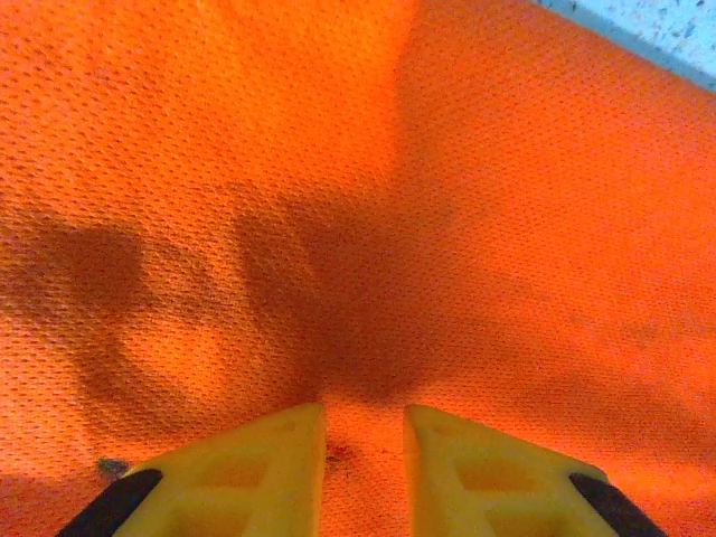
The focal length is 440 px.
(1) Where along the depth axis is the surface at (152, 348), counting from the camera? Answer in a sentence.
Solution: In camera coordinates, the surface at (152, 348) has a depth of 9 cm.
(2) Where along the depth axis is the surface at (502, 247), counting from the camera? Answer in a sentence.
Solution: In camera coordinates, the surface at (502, 247) has a depth of 11 cm.
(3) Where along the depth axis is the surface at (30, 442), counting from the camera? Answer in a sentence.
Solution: In camera coordinates, the surface at (30, 442) has a depth of 9 cm.
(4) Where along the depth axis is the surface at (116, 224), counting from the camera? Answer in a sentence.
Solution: In camera coordinates, the surface at (116, 224) has a depth of 9 cm.
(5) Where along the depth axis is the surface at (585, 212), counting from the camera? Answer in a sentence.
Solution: In camera coordinates, the surface at (585, 212) has a depth of 11 cm.
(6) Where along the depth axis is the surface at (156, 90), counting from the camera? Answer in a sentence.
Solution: In camera coordinates, the surface at (156, 90) has a depth of 8 cm.
